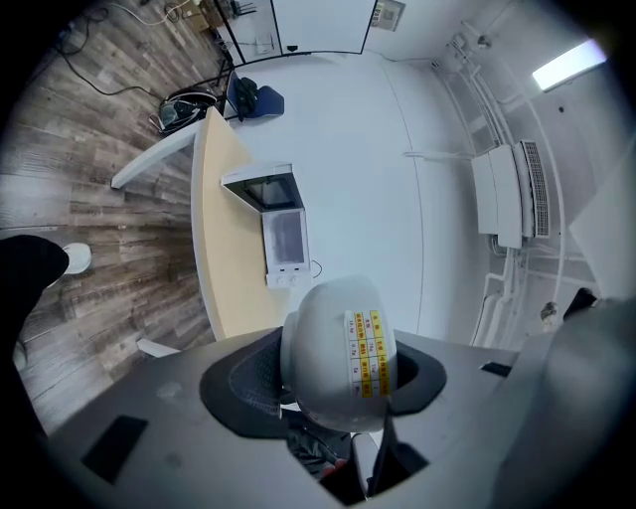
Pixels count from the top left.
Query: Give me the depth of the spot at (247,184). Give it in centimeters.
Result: 43 centimeters.
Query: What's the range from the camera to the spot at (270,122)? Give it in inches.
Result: 46 inches.
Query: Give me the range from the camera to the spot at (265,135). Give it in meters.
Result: 1.19 meters.
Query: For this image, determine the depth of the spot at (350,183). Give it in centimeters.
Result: 126 centimeters.
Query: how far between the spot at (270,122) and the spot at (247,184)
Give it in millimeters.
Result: 1328 millimeters.
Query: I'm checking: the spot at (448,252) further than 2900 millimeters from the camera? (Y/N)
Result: N.
